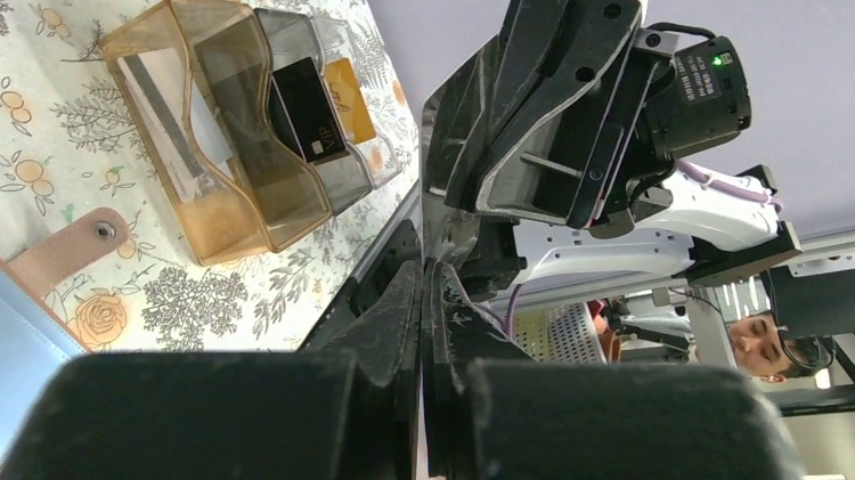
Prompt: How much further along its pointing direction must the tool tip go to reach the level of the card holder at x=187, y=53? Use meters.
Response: 0.162 m.

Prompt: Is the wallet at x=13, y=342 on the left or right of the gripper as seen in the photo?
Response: Left.

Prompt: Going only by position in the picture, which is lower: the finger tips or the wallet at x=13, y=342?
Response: The wallet at x=13, y=342.

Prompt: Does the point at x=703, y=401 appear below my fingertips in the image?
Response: Yes.

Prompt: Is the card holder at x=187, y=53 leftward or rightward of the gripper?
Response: Left.

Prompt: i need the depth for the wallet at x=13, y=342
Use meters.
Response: 0.205 m.

